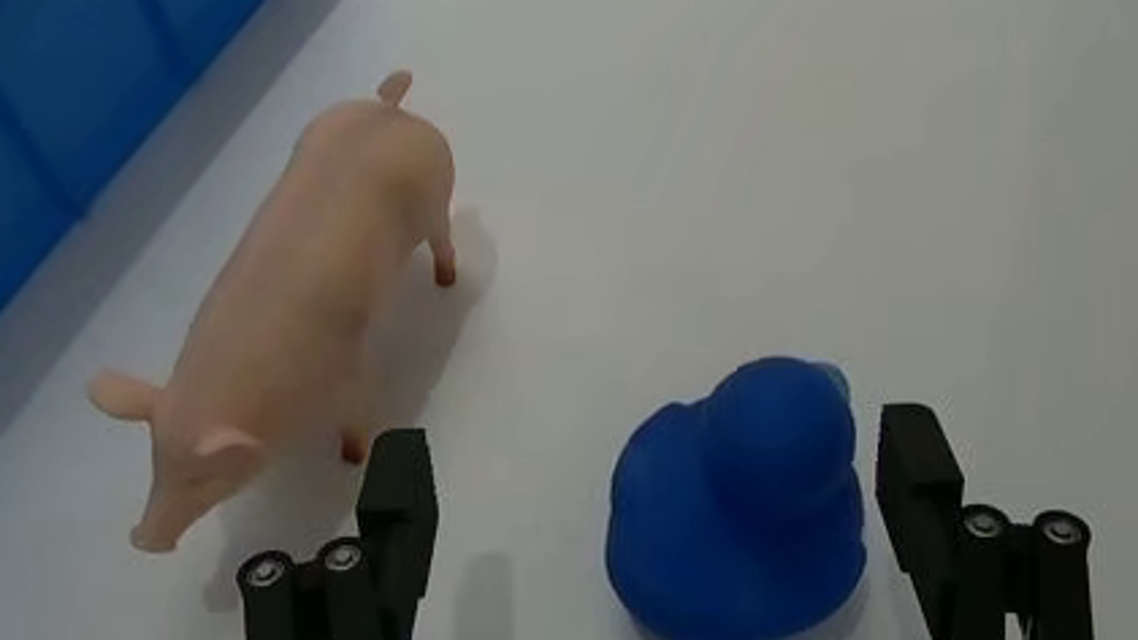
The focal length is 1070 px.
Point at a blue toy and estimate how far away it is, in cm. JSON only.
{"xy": [732, 546], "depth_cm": 17.2}
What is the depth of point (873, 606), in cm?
19.8
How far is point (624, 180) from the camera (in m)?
0.259
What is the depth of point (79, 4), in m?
0.226
